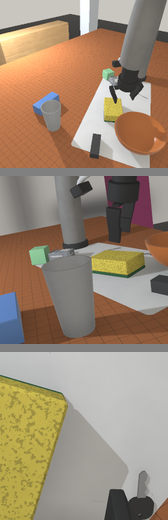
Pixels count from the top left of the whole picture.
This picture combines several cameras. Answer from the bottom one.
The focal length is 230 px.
Q: Depth reading at the key (cm)? Digits only.
A: 20.9
Q: I need to center on the key. Shift left or right?
A: right
